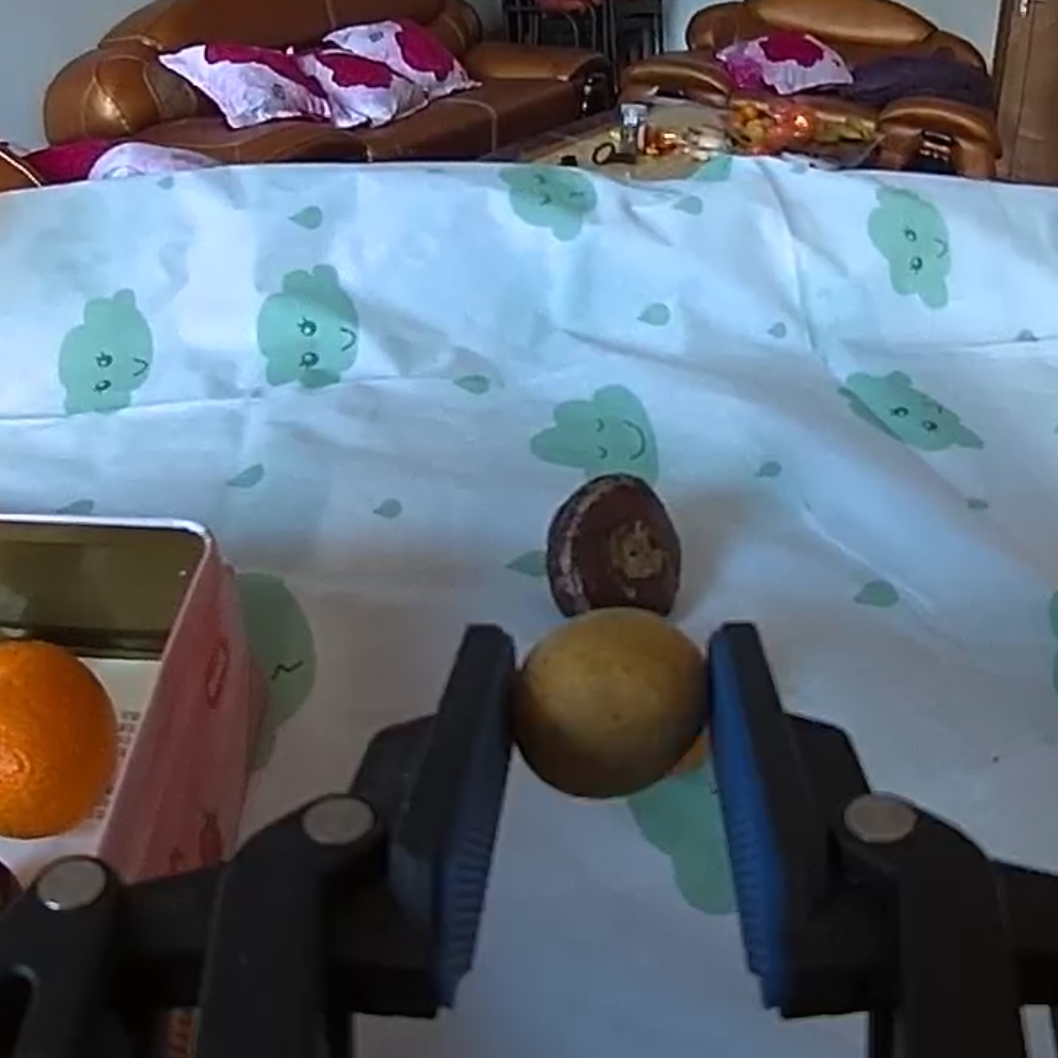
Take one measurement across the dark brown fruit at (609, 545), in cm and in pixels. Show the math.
Actual span ~ 3.7 cm
Endpoints: (545, 546), (680, 544)
Apparent span = sqrt((680 - 545)**2 + (546 - 544)**2) = 135 px
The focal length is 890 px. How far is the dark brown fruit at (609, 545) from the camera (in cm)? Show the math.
Distance from the camera = focal length * actual span / apparent span = 890 * 3.7 / 135 = 24.4 cm
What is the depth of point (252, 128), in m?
2.059
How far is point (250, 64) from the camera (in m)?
2.162
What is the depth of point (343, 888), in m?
0.070
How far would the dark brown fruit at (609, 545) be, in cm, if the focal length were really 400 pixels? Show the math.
Distance from the camera = focal length * actual span / apparent span = 400 * 3.7 / 135 = 11.0 cm
